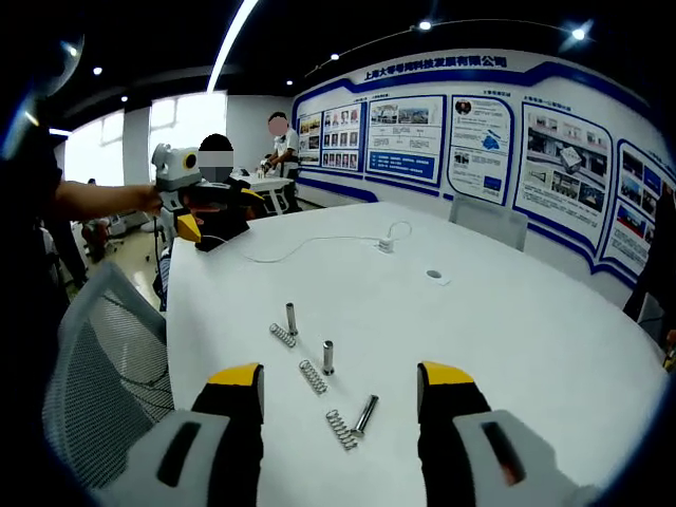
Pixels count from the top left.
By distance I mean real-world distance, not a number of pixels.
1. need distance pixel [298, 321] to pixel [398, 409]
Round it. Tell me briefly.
Going straight from pixel [298, 321] to pixel [398, 409] covers 22cm.
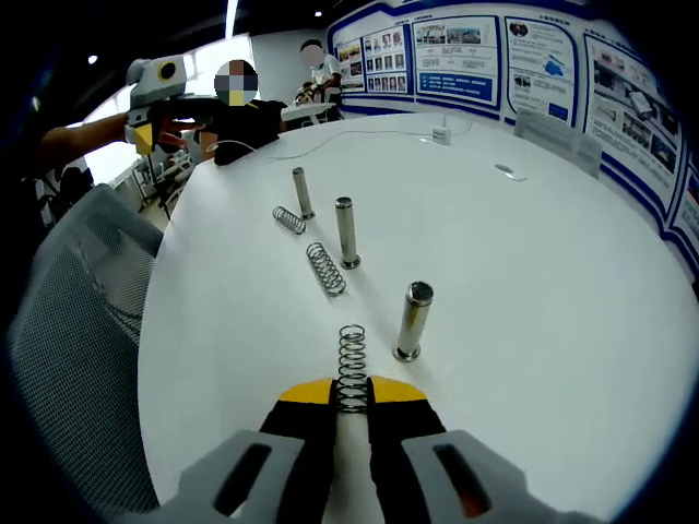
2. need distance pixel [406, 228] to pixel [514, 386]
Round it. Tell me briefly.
Going straight from pixel [406, 228] to pixel [514, 386] covers 17cm.
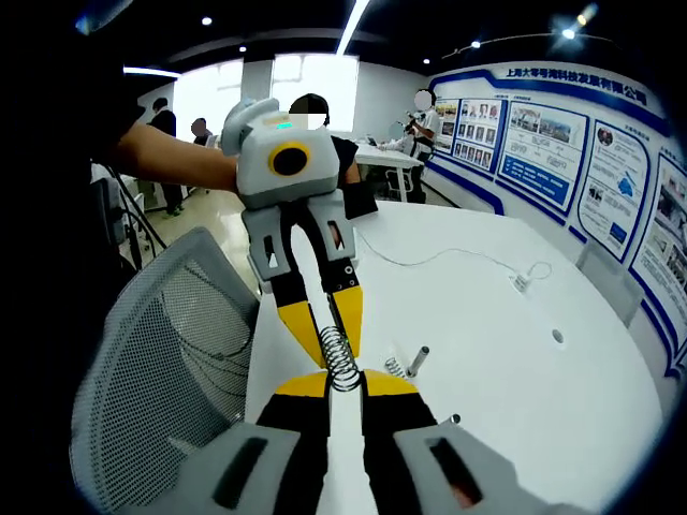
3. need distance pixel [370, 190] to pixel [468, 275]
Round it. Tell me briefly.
Going straight from pixel [370, 190] to pixel [468, 275] covers 40cm.
